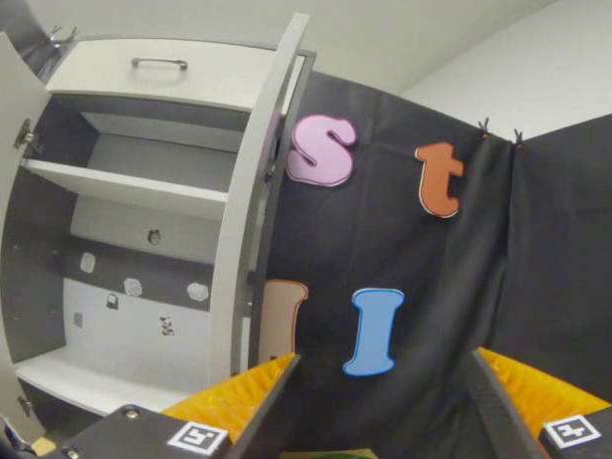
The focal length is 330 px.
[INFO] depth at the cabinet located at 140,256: 68.2 centimetres.
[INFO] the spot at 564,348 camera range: 59.1 centimetres.
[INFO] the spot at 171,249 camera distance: 71.3 centimetres.
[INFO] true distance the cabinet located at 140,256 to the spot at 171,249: 8.1 centimetres.
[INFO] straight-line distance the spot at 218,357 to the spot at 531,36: 180.5 centimetres.
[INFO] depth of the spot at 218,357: 20.1 centimetres.
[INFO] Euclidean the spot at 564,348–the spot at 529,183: 63.7 centimetres.
